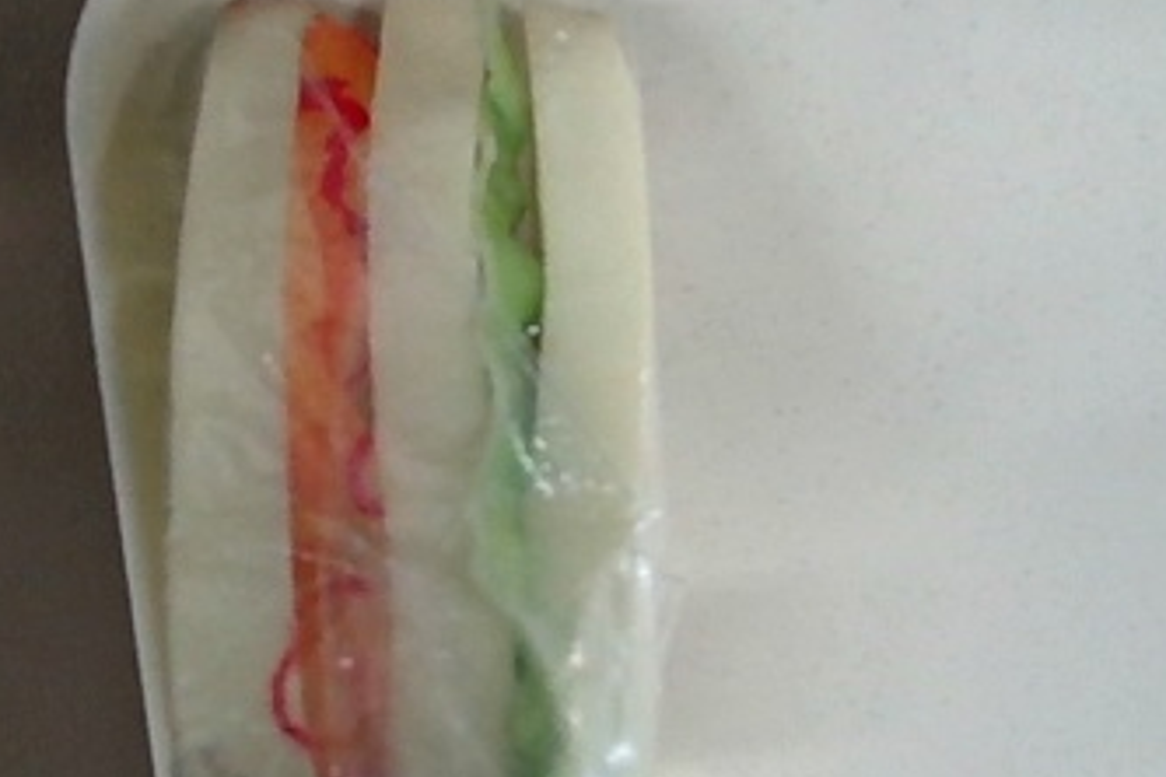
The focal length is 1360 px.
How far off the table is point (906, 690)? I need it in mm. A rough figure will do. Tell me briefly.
Point (906, 690) is 0 mm above the table.
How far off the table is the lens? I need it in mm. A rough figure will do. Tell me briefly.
The lens's height over the table is 171 mm.
